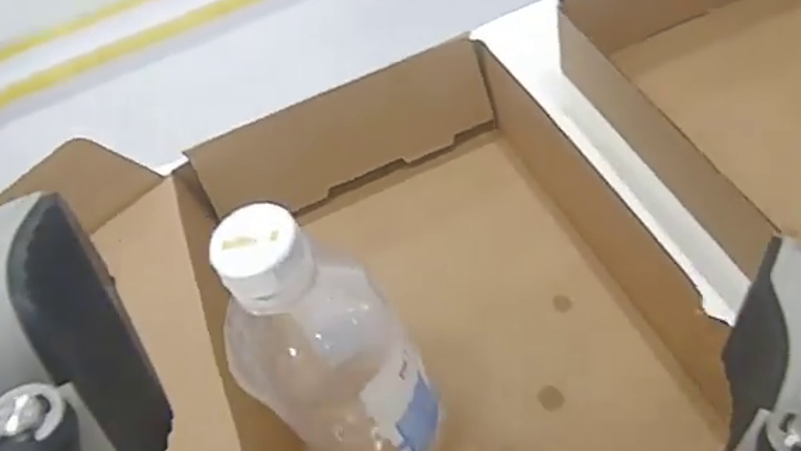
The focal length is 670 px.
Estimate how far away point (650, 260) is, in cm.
34.0
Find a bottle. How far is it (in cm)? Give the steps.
Position in the image: (317, 346)
Edge pixels: (264, 404), (373, 287)
Span in pixels = sqrt((373 - 264)^2 + (404 - 287)^2) = 160 px
Real span: about 5.8 cm
Depth = focal length * real span / span in pixels = 670 * 5.8 / 160 = 24.3 cm
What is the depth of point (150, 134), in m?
1.85
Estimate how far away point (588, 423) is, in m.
0.34
